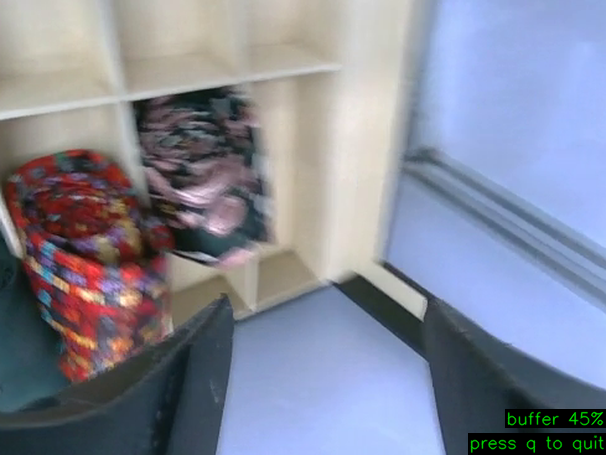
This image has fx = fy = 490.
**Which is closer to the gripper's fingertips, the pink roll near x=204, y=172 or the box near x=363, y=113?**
The pink roll

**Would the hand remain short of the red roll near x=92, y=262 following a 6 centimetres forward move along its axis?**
No

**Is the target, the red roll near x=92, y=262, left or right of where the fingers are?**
Left

